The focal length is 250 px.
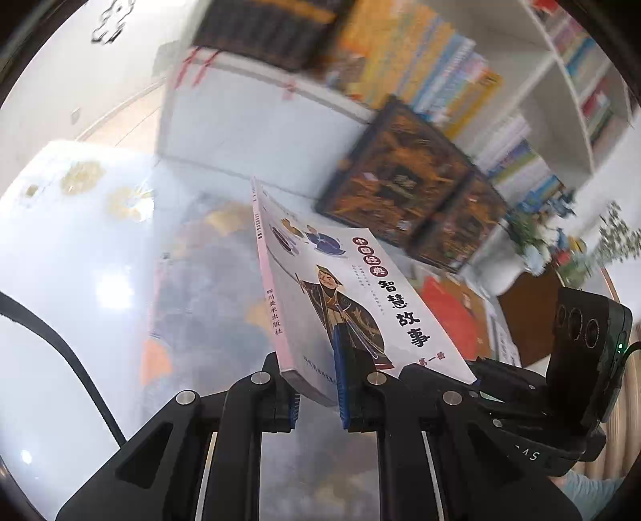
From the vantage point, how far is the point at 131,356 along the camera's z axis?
0.166 meters

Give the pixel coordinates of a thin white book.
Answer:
[353,297]

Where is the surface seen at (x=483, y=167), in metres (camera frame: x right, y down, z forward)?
(0.388, -0.231, 0.452)

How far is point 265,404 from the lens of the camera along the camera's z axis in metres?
0.072

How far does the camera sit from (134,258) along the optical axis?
220mm

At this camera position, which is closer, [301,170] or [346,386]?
[346,386]

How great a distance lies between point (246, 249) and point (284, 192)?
159mm

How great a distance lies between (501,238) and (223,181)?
29.63 inches

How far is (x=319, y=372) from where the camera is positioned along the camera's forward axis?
0.093 m

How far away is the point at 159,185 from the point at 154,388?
276mm

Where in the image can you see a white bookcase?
(581,80)

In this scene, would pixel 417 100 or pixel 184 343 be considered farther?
pixel 417 100

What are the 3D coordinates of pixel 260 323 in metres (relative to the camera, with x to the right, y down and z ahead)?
(-0.062, 0.061, 0.251)

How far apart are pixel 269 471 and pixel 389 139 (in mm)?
434

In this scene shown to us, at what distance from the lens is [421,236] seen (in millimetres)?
475

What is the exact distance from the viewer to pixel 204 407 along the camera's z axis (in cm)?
6.6

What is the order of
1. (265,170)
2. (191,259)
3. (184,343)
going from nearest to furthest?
(184,343), (191,259), (265,170)

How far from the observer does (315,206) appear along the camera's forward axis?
0.422 meters

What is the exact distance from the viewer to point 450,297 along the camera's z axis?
432 millimetres
